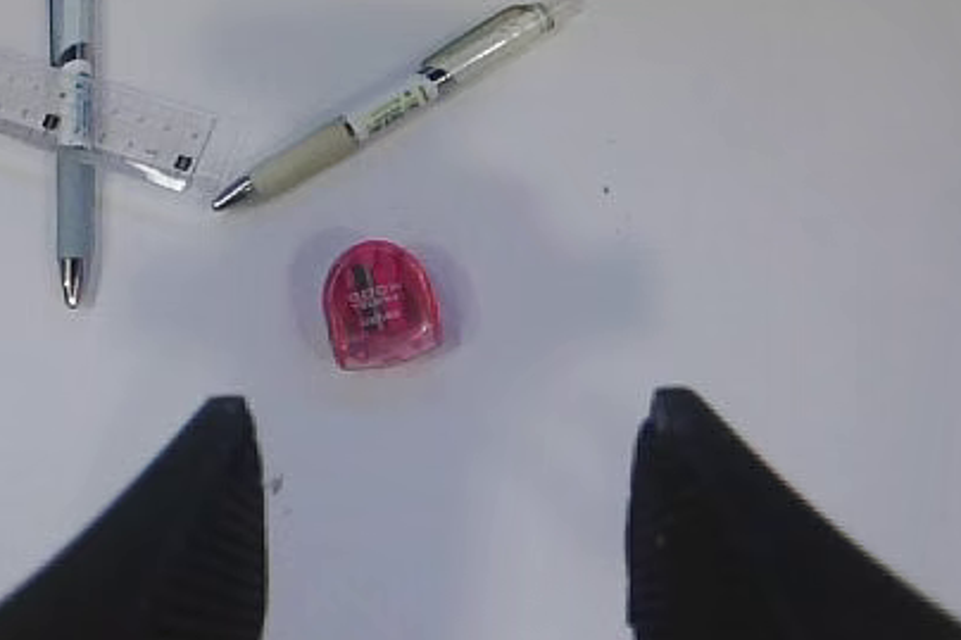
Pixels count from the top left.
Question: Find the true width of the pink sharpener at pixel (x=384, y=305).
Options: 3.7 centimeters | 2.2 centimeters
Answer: 3.7 centimeters

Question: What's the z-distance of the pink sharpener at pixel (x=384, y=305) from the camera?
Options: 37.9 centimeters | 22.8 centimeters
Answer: 37.9 centimeters

